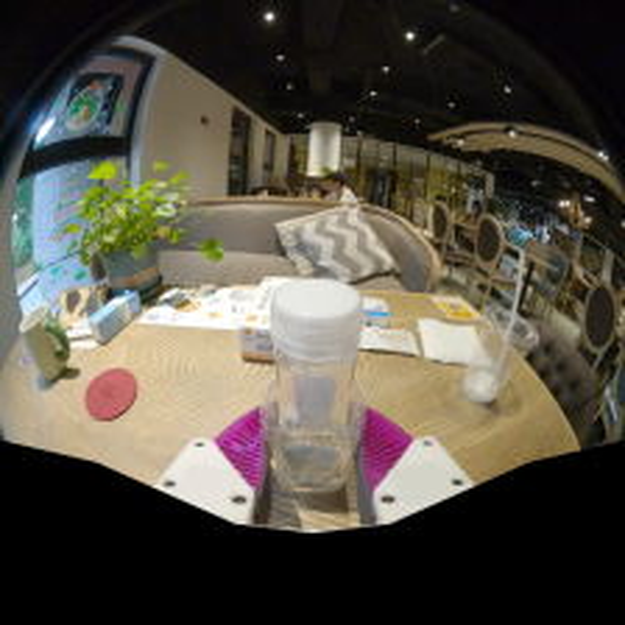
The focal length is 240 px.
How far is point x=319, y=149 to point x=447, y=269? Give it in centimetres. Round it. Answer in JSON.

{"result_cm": 340}

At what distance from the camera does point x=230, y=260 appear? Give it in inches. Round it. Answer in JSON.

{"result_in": 48}

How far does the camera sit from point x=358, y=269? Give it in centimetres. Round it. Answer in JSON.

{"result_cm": 109}

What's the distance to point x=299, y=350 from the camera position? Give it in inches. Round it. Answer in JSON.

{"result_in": 3}

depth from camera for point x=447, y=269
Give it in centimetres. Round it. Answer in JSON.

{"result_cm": 333}

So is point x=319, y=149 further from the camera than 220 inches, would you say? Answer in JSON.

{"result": false}

